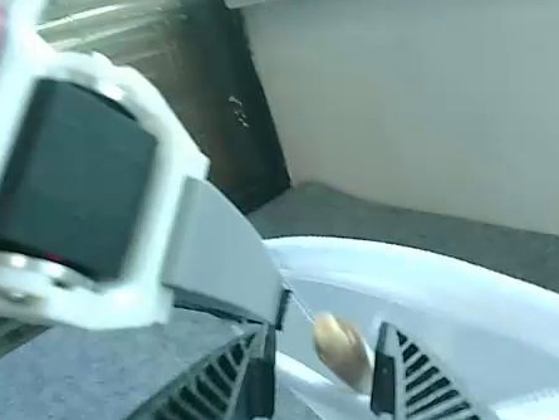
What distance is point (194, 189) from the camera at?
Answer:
I'd say 12.7 cm.
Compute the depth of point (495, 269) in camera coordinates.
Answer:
Roughly 47.2 cm from the viewpoint.
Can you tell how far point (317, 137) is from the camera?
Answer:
It's about 67.5 cm away.
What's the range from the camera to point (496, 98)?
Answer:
Around 46.8 cm.
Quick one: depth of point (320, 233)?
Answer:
I'd estimate 62.0 cm.
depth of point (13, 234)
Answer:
The depth is 9.9 cm.
